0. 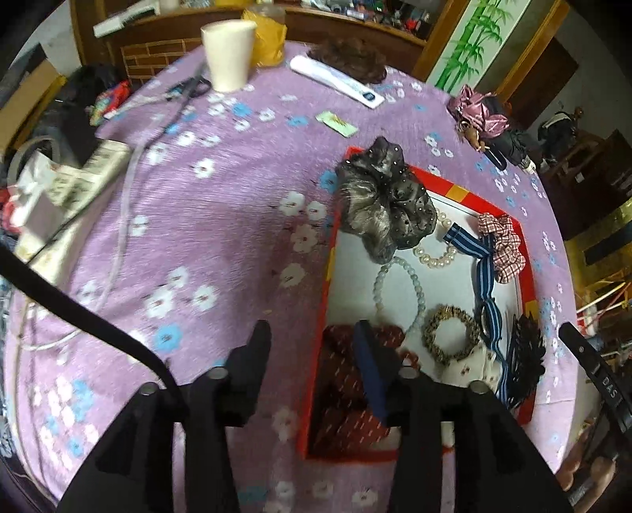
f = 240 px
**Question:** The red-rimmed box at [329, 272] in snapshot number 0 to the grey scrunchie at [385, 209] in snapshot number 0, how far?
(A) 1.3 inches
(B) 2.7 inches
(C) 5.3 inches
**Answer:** B

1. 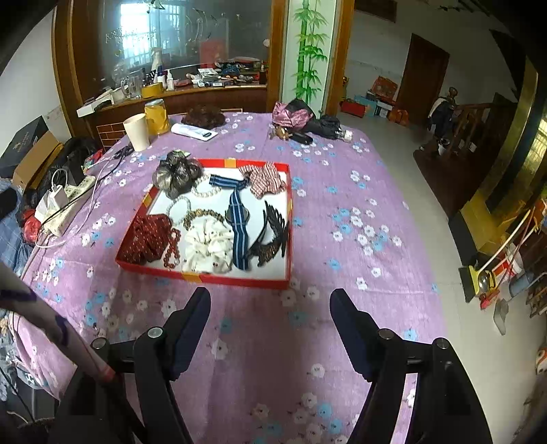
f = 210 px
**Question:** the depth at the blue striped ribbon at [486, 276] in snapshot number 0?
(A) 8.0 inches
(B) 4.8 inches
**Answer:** A

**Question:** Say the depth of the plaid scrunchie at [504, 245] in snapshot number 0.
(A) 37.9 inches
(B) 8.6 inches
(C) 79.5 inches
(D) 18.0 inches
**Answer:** B

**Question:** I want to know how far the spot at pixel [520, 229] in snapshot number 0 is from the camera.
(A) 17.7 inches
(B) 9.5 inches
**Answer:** B

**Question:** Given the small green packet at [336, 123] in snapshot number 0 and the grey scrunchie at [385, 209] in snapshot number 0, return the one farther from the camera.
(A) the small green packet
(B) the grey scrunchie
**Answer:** A

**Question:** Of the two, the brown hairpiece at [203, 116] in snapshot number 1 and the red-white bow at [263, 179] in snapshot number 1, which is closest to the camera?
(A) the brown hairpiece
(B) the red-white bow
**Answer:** B

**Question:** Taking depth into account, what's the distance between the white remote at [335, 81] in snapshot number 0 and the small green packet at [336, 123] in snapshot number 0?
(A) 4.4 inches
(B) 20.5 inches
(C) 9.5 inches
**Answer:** A

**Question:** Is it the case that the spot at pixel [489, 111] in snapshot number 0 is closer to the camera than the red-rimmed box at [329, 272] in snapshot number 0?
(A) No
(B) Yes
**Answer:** A

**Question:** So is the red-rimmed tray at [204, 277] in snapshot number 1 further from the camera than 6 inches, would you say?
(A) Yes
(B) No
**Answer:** A

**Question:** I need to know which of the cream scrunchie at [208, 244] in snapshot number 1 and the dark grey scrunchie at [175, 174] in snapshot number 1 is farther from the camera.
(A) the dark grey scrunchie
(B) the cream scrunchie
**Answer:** A

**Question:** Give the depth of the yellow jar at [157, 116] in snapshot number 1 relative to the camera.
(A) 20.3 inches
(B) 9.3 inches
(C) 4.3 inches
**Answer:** A

